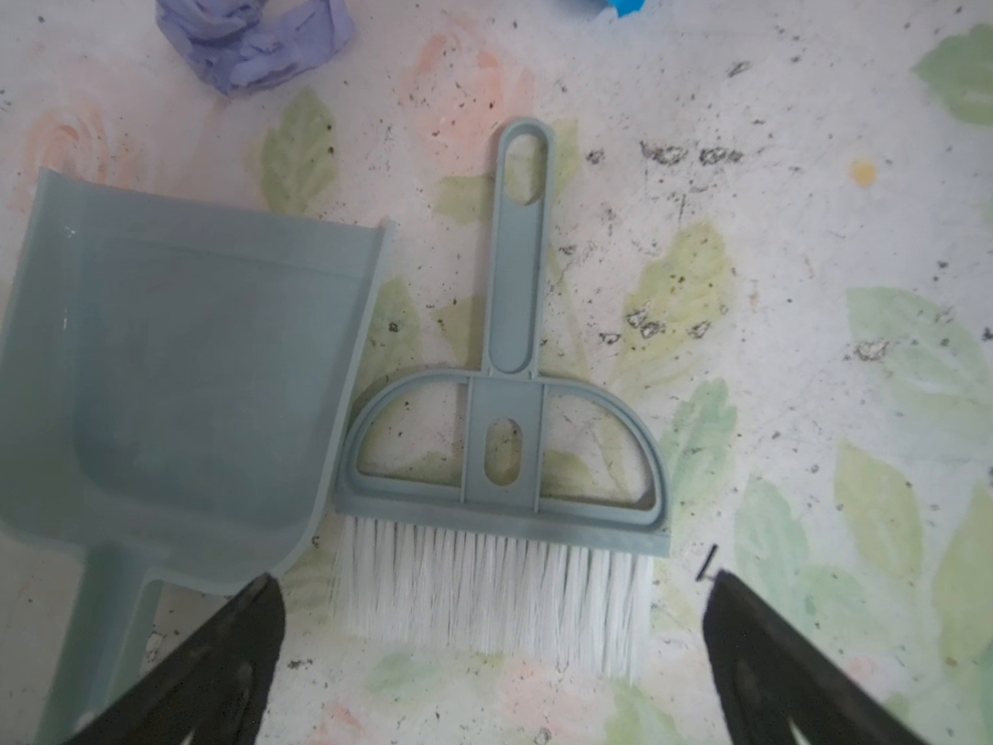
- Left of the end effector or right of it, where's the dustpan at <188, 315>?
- The answer is left.
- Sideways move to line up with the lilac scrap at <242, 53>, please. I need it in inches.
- Around 3.1in left.
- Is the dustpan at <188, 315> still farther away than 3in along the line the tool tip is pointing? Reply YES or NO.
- YES.
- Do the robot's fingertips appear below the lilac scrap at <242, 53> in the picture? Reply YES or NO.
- YES.
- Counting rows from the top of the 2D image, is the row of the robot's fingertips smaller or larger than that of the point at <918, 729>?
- The row number is smaller for the robot's fingertips.
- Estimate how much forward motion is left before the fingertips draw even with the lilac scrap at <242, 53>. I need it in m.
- Something like 0.106m.
